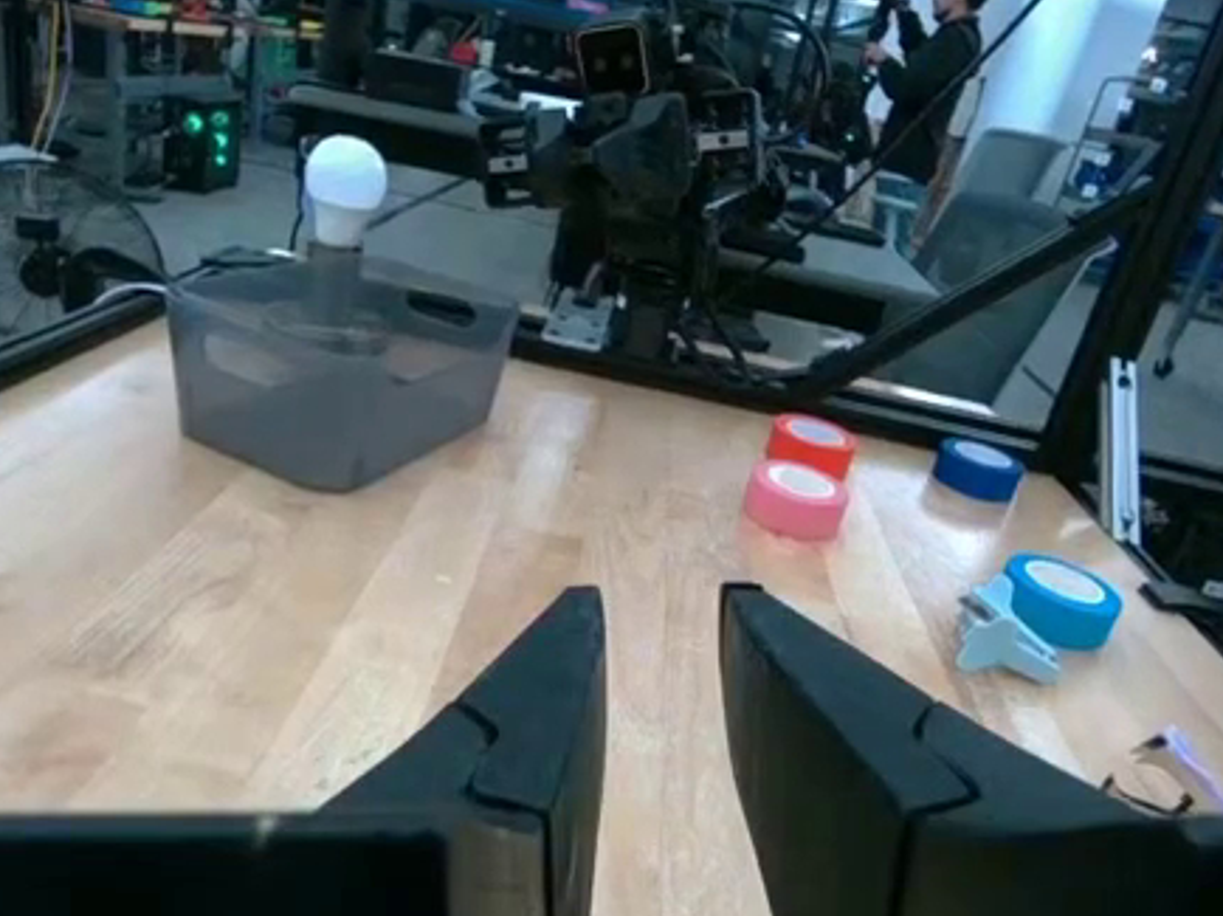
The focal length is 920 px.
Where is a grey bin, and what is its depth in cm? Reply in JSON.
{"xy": [325, 353], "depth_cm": 45.0}
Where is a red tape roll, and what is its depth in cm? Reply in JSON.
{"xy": [807, 443], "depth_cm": 63.5}
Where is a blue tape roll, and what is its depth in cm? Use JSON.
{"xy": [1063, 601], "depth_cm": 48.5}
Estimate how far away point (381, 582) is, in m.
0.42
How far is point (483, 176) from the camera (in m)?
0.61
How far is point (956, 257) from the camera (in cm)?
149.2
